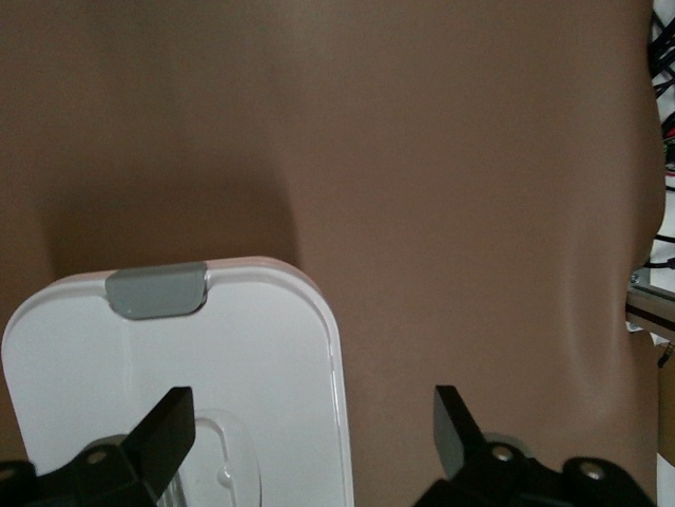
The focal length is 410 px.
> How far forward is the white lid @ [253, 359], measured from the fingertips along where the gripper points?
approx. 11.5 cm
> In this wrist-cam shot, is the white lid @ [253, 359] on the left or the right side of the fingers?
left
